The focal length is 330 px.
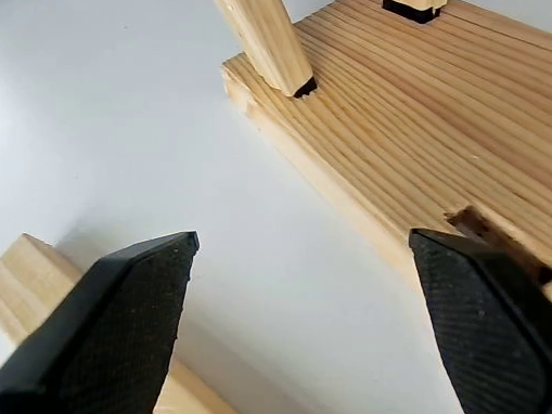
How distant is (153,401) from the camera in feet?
0.242

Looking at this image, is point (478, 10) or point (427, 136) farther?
point (478, 10)

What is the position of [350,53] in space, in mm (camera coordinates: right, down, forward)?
(45, -91, 197)

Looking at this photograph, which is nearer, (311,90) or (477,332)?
(477,332)

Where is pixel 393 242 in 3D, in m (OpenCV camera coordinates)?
(0.047, 0.014, 0.128)

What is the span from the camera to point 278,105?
185 mm

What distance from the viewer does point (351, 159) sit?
0.151 m

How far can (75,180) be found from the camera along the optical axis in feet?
0.750

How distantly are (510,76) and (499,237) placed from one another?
89mm

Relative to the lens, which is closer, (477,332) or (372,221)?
(477,332)

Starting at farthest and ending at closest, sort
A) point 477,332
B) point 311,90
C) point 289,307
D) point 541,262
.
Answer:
point 311,90 → point 289,307 → point 541,262 → point 477,332

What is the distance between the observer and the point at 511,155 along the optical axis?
132 mm

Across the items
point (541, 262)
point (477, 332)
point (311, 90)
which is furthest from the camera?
point (311, 90)

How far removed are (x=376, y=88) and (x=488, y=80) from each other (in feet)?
0.173

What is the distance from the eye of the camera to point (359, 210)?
14.1cm

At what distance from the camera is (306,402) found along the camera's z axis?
0.390 ft

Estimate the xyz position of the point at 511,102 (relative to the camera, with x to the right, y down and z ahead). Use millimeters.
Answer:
(108, -48, 147)

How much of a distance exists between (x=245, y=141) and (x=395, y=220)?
4.60 inches

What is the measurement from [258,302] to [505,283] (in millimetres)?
105

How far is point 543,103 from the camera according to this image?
14.2cm

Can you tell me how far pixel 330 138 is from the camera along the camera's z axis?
0.533ft

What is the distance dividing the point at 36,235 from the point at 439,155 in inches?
9.04

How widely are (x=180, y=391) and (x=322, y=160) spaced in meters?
0.110
